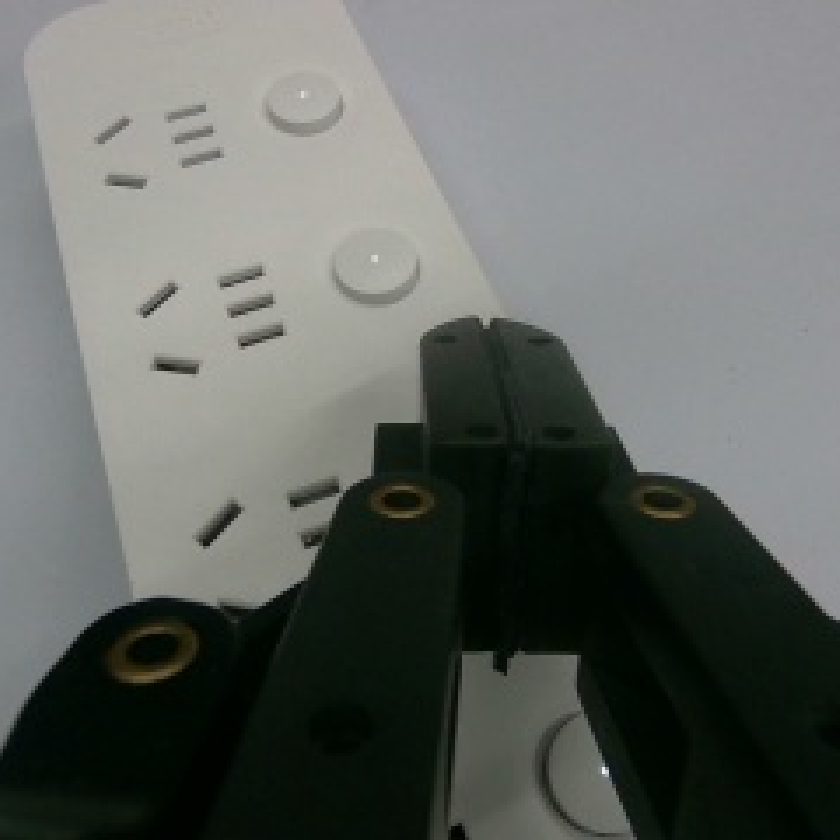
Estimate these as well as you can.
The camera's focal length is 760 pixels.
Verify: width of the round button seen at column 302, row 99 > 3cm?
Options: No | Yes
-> No
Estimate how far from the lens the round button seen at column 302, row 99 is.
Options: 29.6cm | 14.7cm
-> 14.7cm
